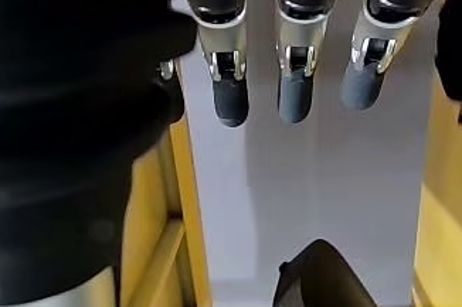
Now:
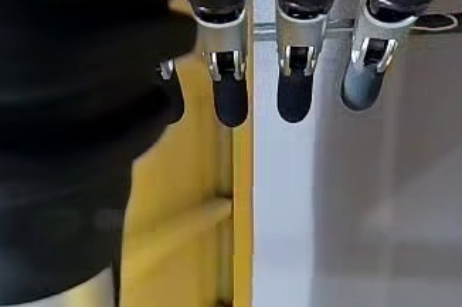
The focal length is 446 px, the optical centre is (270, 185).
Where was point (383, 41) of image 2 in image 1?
on the gripper
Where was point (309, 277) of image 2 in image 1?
hidden
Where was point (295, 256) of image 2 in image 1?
hidden
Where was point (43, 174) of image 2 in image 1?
on the gripper
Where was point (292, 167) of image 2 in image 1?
out of view
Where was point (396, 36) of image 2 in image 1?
on the gripper
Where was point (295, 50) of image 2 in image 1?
on the gripper
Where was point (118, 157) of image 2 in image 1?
on the gripper
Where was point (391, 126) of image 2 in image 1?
out of view
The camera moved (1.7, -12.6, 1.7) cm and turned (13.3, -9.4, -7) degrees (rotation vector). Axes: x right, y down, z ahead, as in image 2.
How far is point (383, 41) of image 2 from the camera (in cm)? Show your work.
Same point in image 1: it moves with the camera, so can't triangulate
Estimated depth ≈ 15.0 cm
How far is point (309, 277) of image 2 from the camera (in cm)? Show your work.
Same point in image 1: hidden, so can't triangulate
Estimated depth ≈ 73.9 cm
